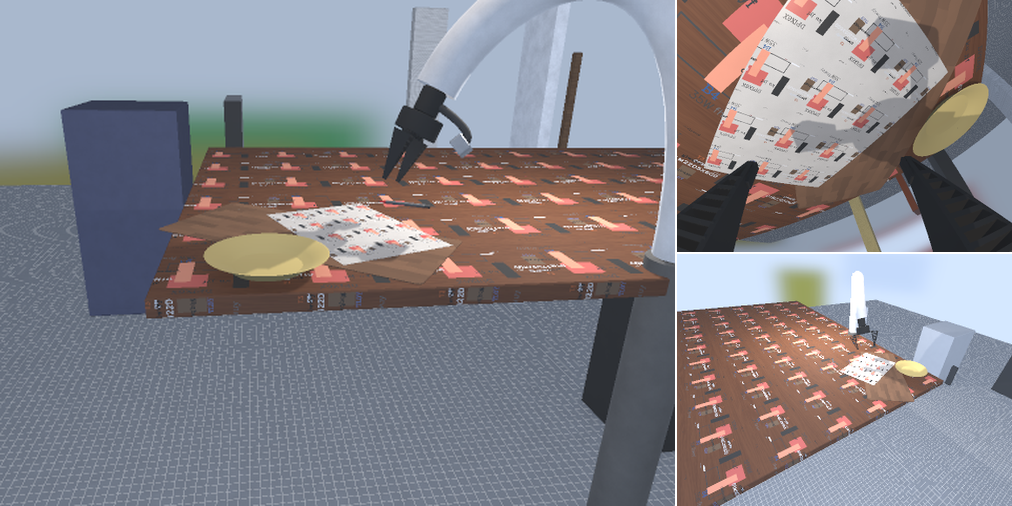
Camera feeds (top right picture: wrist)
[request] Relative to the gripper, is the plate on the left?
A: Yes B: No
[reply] B
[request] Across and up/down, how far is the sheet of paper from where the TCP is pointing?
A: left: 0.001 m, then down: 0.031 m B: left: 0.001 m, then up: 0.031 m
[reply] B
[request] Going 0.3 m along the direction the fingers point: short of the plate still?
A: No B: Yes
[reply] A
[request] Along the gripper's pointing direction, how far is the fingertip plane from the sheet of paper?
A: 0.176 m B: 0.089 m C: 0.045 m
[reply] B
